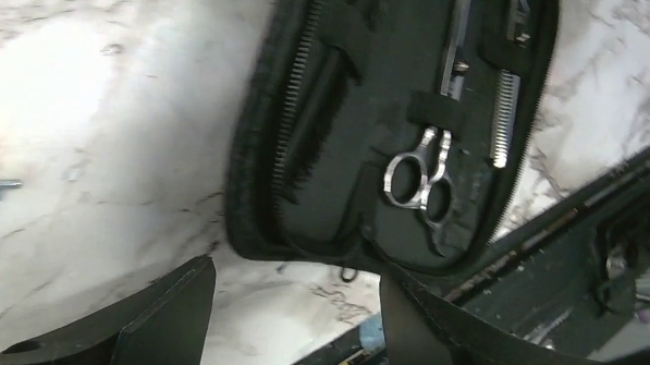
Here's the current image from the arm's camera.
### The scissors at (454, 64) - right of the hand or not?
yes

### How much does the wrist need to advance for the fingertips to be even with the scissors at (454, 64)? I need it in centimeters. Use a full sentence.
Along where the gripper points, the separation between its tips and the scissors at (454, 64) is 11.9cm.

